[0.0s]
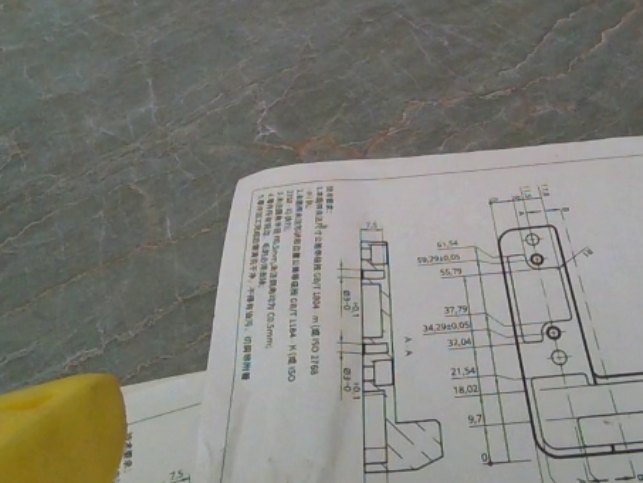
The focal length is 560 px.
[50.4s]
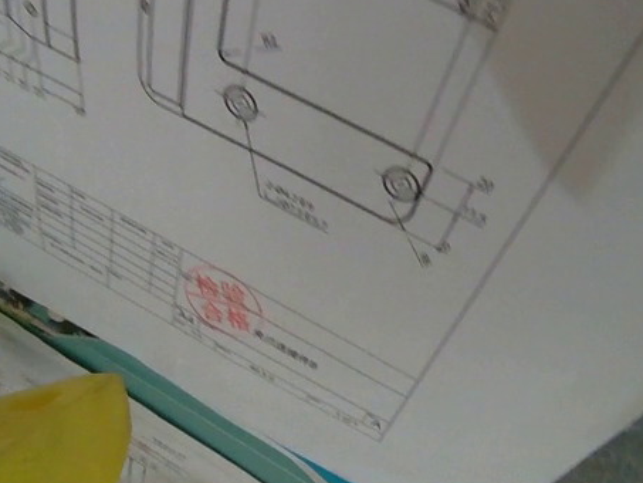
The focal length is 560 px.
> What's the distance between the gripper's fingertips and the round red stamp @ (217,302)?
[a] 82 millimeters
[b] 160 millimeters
[a] 82 millimeters
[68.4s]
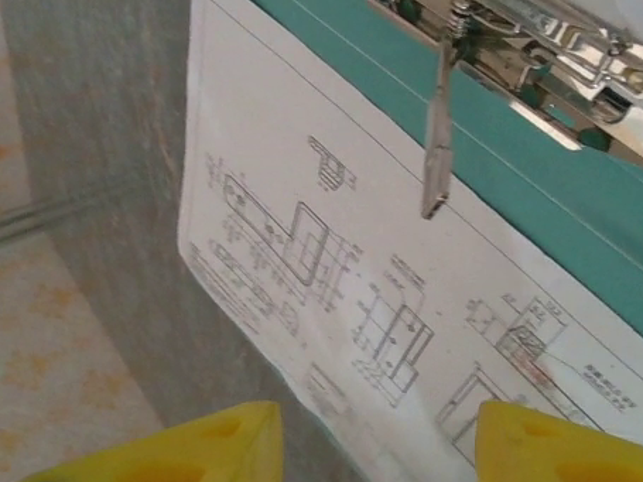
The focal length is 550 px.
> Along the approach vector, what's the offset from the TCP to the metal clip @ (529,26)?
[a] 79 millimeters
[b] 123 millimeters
[a] 79 millimeters
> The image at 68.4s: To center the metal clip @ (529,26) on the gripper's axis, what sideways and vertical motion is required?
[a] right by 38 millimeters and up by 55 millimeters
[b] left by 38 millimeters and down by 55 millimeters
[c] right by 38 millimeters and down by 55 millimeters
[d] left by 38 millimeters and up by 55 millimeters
[a] right by 38 millimeters and up by 55 millimeters
